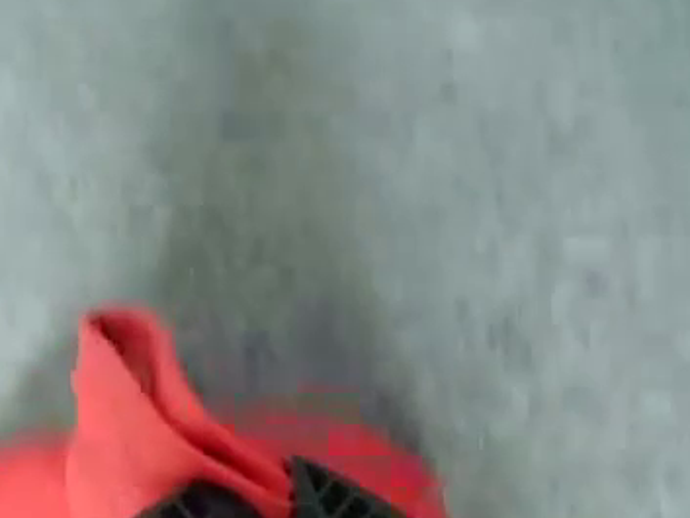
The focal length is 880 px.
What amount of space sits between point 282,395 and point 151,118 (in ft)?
0.32

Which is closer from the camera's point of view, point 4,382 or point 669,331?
point 669,331

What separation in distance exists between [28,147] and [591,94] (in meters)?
0.18

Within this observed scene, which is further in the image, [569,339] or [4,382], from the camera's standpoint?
[4,382]

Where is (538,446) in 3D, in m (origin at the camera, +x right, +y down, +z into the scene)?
(0.058, 0.056, 0.263)

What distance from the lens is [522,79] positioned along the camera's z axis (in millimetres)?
269

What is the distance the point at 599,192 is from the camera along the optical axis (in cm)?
26.4

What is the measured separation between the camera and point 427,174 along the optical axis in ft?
0.89

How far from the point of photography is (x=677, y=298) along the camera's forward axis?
0.26 metres

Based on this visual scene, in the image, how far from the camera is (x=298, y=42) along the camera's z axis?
11.01 inches

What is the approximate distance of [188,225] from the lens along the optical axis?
0.28 m

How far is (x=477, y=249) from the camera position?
10.56 inches

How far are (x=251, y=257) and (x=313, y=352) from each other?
3.6cm

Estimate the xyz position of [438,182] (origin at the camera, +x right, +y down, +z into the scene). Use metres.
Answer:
(0.028, -0.023, 0.271)

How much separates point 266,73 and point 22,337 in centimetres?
11.7

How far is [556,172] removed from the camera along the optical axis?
0.27m

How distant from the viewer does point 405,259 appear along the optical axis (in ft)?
0.89

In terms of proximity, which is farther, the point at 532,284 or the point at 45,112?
the point at 45,112

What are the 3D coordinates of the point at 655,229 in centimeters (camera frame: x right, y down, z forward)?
(9.0, -0.8, 26.1)

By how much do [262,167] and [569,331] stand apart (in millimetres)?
107
